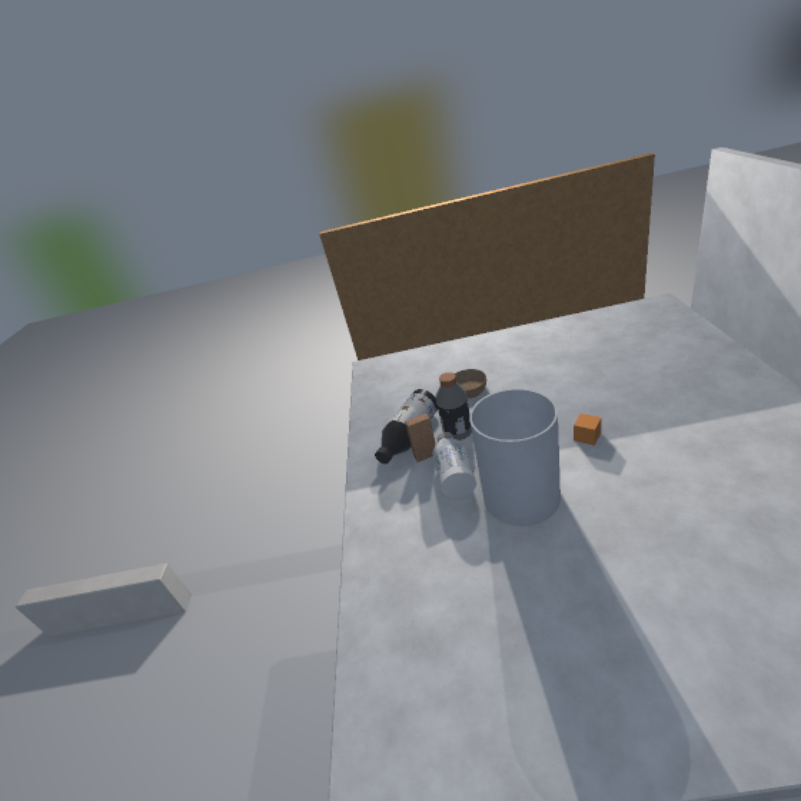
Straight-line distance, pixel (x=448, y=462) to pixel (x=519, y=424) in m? 0.13
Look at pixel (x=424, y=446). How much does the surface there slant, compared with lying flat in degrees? 90
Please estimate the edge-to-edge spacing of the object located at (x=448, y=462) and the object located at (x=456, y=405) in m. 0.02
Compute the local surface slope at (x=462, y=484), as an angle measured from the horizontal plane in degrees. 90
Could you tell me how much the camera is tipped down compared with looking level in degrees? 34
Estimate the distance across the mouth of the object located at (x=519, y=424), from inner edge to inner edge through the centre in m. 0.11
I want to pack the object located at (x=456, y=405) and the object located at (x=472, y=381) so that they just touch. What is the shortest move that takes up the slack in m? 0.07
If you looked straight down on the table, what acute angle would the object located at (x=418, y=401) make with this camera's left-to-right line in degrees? 61
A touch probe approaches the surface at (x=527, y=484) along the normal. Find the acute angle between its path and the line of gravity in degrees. 90
